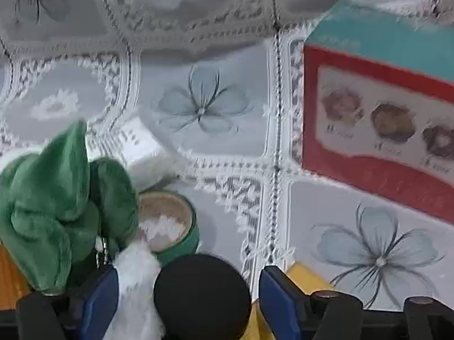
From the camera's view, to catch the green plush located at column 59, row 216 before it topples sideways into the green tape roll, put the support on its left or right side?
right
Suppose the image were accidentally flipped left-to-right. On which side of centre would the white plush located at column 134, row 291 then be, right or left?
right
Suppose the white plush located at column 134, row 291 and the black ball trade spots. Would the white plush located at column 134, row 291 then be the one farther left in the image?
no
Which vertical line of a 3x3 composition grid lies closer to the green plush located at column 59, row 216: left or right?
left
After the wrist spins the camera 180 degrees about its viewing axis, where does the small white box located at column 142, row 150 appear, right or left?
right
